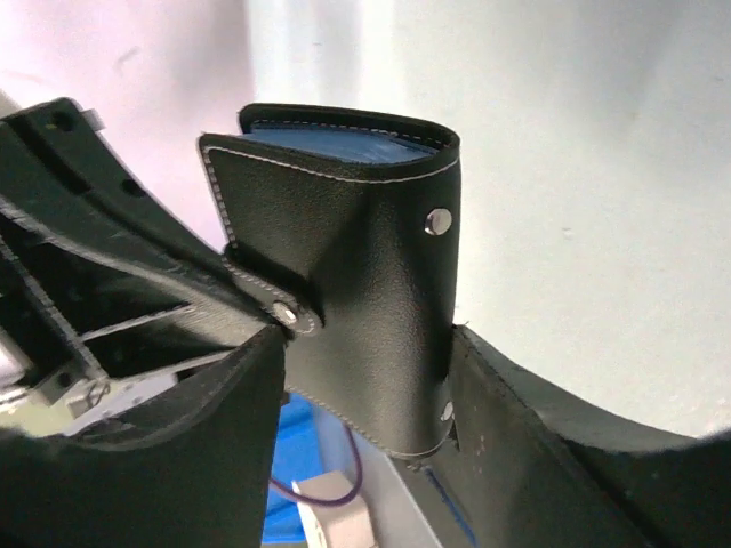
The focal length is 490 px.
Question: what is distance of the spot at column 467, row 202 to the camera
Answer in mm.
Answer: Approximately 254 millimeters

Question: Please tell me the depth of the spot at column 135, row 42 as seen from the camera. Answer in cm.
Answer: Approximately 51.8 centimeters

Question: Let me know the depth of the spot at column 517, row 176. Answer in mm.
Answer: Approximately 218 millimeters

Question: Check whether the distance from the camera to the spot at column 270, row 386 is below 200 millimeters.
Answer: Yes

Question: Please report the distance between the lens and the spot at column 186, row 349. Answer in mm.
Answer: Approximately 186 millimeters

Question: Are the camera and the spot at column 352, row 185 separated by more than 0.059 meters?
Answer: Yes

